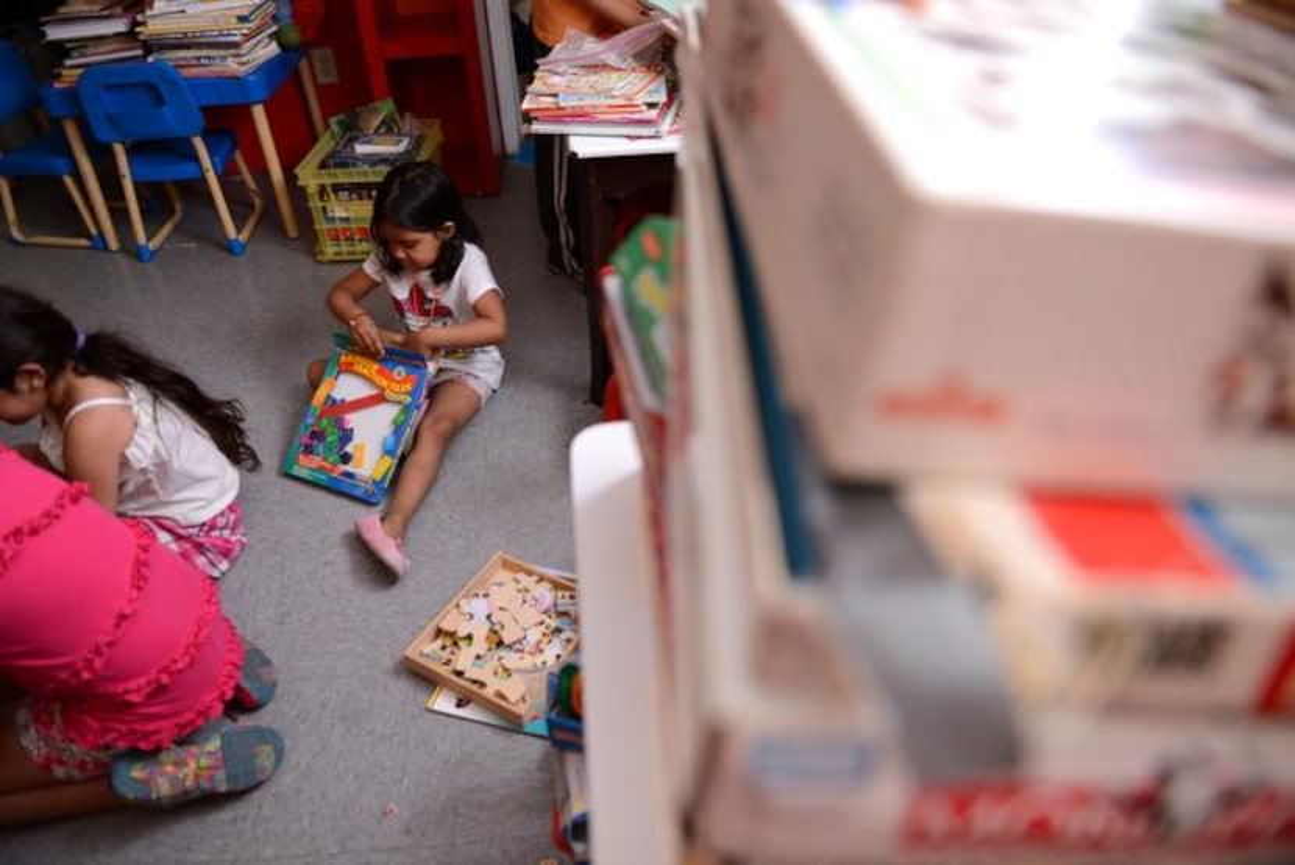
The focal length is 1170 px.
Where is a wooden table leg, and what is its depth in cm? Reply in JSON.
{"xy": [592, 263], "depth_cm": 251.6}
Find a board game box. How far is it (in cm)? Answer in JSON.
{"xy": [359, 422], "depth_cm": 254.7}
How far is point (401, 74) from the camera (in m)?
3.784
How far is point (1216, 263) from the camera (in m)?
0.835
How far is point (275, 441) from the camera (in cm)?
266.4
